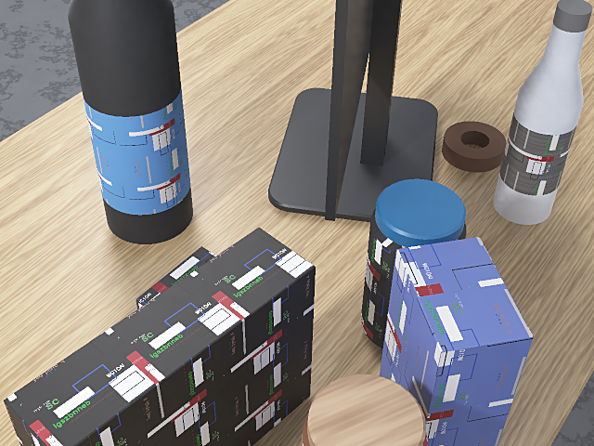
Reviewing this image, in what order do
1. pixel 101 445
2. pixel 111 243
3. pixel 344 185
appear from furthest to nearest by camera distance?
pixel 344 185, pixel 111 243, pixel 101 445

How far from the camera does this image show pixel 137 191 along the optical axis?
782 millimetres

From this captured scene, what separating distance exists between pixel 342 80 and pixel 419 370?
0.210 meters

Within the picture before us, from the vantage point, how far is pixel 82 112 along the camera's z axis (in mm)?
989

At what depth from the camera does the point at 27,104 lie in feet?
7.428

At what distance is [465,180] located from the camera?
2.981 feet

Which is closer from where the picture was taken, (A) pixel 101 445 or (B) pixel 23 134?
(A) pixel 101 445

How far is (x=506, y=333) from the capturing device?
0.552 meters

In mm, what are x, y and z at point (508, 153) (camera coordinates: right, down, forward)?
(208, -68, 826)

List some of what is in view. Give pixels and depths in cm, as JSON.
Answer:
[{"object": "monitor", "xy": [367, 159], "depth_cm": 90.6}, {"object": "box", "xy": [455, 340], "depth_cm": 54.7}]

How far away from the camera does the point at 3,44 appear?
248.6 centimetres

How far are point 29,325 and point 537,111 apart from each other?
502mm

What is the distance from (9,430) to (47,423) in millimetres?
202

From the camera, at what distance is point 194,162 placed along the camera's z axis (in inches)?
36.42

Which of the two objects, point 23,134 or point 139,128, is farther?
point 23,134

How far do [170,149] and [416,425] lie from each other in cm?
36.1

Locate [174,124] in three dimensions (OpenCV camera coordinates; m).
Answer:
(-0.111, -0.089, 0.756)

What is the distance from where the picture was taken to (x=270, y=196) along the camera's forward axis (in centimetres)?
87.2
